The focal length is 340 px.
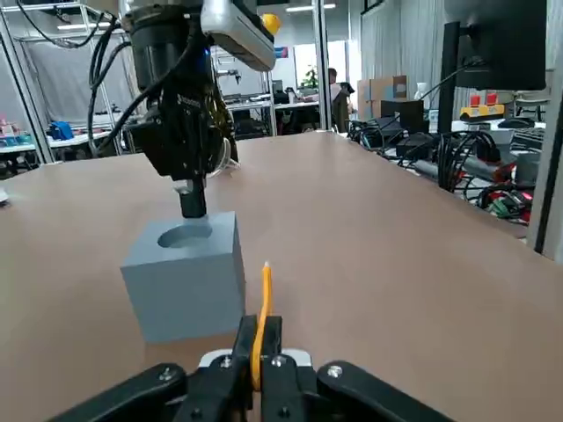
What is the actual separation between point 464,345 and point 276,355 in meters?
0.21

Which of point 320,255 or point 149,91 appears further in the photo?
point 320,255

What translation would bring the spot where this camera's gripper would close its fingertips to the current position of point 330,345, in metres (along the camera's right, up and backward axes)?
(0.047, -0.053, -0.121)

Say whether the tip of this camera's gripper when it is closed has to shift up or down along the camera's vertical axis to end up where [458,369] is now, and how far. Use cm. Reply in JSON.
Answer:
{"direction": "down", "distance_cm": 5.8}

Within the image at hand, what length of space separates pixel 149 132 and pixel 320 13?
124.5 cm

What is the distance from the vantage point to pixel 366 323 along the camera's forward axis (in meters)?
0.30

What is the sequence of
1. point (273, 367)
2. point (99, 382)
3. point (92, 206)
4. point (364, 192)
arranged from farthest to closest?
point (92, 206) > point (364, 192) > point (99, 382) > point (273, 367)

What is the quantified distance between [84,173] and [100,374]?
39.23 inches

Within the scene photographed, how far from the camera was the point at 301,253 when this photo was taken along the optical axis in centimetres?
43.0

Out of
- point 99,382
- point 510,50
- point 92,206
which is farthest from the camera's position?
point 510,50

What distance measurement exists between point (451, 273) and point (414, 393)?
0.17 m

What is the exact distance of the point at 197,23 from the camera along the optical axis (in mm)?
292

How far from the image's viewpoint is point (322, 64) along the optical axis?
1347 mm

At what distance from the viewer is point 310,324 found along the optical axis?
30.3 centimetres

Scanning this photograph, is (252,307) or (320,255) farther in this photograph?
(320,255)

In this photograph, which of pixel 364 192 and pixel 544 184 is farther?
pixel 364 192

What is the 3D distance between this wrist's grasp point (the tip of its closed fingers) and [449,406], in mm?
147

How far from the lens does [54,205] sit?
76.7 centimetres

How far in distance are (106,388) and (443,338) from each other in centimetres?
26.6

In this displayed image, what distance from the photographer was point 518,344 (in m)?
0.26

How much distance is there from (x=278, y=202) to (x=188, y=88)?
1.066 ft

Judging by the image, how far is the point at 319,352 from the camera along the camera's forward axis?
0.886ft

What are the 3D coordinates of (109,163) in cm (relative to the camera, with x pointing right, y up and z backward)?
(-63.2, 18.0, -123.6)

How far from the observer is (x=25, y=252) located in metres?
0.52

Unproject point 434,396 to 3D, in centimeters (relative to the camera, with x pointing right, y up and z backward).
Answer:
(10.0, -12.2, -22.3)

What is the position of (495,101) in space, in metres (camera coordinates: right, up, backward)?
(0.872, 0.454, -1.382)

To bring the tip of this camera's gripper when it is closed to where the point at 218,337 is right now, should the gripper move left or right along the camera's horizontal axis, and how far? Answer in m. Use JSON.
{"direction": "left", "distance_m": 0.047}
